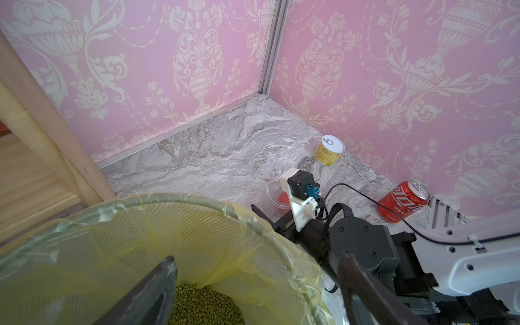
> Forward distance along the approach axis, fingertips to the yellow-bagged bin at x=71, y=267? Give it in mm. Roughly is fine.
23 millimeters
> Must the jaws be moved left so they line up with the yellow-bagged bin at x=71, y=267? Yes or no?
Yes
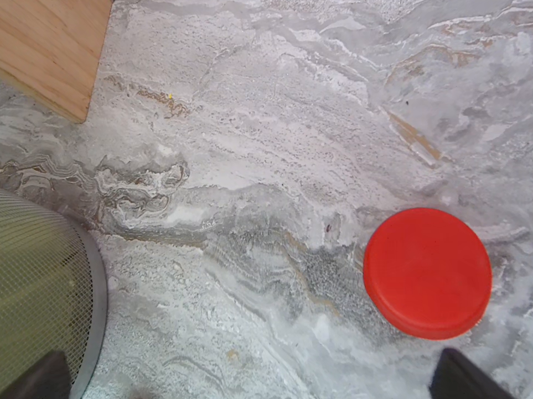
> Forward distance along the approach axis, fingertips to the red lid at x=428, y=271? Give it in mm. Roughly is fine.
101 millimeters
> Must the jaws be moved left so they line up with the red lid at x=428, y=271? Yes or no?
No
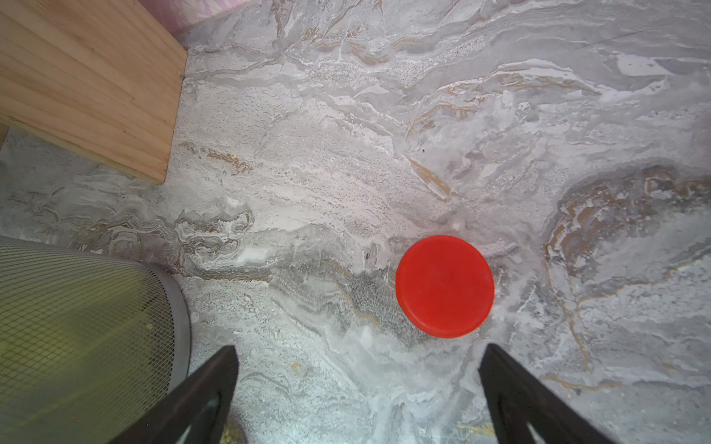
> Forward distance along the approach axis, fingertips to the red lid at x=443, y=279? Give it in mm. Roughly is fine.
76 millimeters
> Must the jaws be moved left so they line up with the red lid at x=443, y=279? Yes or no?
No
